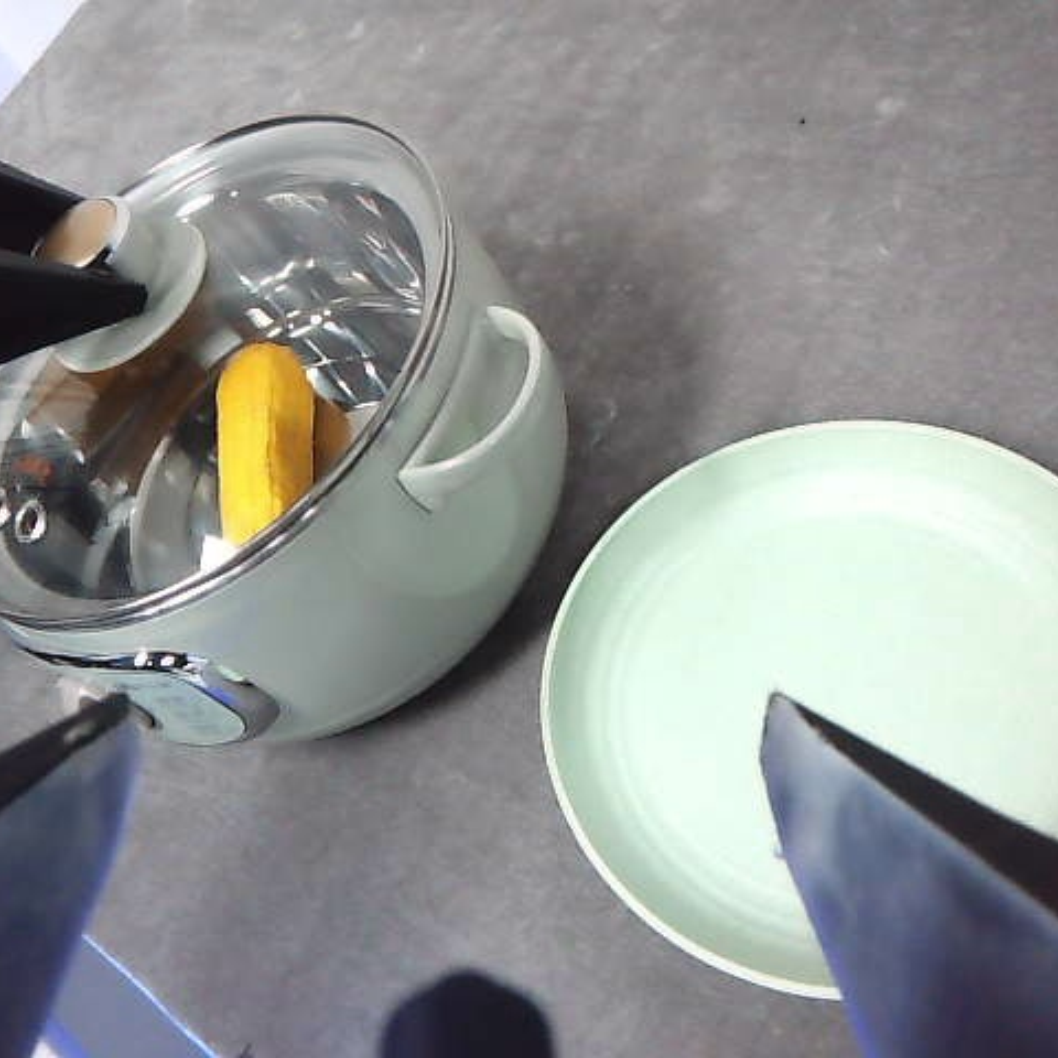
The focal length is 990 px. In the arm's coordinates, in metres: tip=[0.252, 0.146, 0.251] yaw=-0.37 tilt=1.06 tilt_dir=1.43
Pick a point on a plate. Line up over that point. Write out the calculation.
Plate: pixel (854, 686)
Going straight down, the gripper lands at: (738, 1038)
Error right in the picture: about 0.060 m
Error up in the picture: about 0.104 m
Picture right, in the arm's axes = (cos(yaw), sin(yaw)) = (cos(-0.37), sin(-0.37)) = (0.932, -0.362)
Picture up, in the arm's axes = (-sin(yaw), cos(yaw)) = (0.362, 0.932)
Move = error right * picture right + error up * picture up = 0.060 * (0.932, -0.362) + 0.104 * (0.362, 0.932) = (0.094, 0.075) m
Goal = tip + move = (0.252, 0.146) + (0.094, 0.075) = (0.346, 0.221) m
Length of the move = sqrt(0.094^2 + 0.075^2) = 0.120 m
Lined up before moving (within 0.02 m)? 0.120 >= 0.02, so no
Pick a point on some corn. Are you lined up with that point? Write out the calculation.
Corn: pixel (263, 437)
Going straight down, the gripper lands at: (738, 1038)
Error right in the picture: about -0.145 m
Error up in the picture: about 0.223 m
Picture right, in the arm's axes = (cos(yaw), sin(yaw)) = (cos(-0.37), sin(-0.37)) = (0.932, -0.362)
Picture up, in the arm's axes = (-sin(yaw), cos(yaw)) = (0.362, 0.932)
Move = error right * picture right + error up * picture up = -0.145 * (0.932, -0.362) + 0.223 * (0.362, 0.932) = (-0.054, 0.260) m
Goal = tip + move = (0.252, 0.146) + (-0.054, 0.260) = (0.198, 0.406) m
Length of the move = sqrt((-0.054)^2 + 0.260^2) = 0.266 m
Lined up (within 0.02 m)? 0.266 >= 0.02, so no
